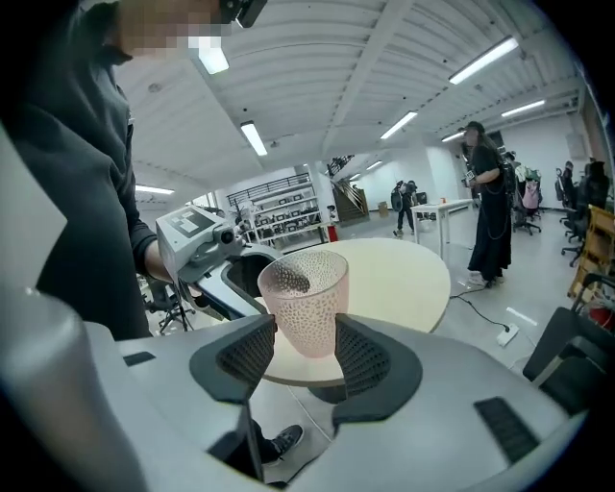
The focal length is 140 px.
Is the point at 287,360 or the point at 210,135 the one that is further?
the point at 210,135

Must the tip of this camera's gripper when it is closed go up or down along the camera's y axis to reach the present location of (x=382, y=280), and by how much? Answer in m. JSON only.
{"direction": "down", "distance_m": 0.080}

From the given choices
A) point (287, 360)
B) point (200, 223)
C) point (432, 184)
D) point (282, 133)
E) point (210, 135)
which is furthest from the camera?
point (432, 184)

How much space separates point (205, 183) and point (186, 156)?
1709 mm

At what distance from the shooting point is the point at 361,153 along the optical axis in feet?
13.70

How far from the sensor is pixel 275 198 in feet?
13.25

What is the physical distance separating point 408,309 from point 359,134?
4561mm

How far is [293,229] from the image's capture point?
433.1cm

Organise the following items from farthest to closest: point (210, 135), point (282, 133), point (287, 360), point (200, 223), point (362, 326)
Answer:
1. point (282, 133)
2. point (210, 135)
3. point (287, 360)
4. point (200, 223)
5. point (362, 326)

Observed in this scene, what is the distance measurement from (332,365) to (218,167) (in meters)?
4.44

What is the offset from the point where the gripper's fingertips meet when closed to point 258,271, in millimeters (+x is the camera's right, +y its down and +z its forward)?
(-63, -9, 102)

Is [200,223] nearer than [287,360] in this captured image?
Yes

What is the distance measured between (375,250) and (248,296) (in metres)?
0.75

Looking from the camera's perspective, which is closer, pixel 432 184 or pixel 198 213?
pixel 198 213

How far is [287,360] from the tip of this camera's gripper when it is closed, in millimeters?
248

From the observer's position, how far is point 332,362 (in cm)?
22.7

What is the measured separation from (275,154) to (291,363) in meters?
4.45

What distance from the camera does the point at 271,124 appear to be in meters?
2.36

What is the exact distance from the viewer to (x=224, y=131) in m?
2.05

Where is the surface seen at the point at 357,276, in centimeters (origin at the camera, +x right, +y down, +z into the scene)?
(20.8, 13.5, 54.1)

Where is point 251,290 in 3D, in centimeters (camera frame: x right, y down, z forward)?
(-8.4, 7.7, 21.5)

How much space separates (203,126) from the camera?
5.605ft

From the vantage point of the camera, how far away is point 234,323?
84mm

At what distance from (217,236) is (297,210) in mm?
4167

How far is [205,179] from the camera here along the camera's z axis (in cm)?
360.0

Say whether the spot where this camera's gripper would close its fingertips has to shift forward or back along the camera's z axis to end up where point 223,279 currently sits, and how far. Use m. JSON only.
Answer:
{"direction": "forward", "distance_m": 0.038}

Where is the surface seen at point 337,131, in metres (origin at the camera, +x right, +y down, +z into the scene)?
(0.788, -2.637, 2.928)
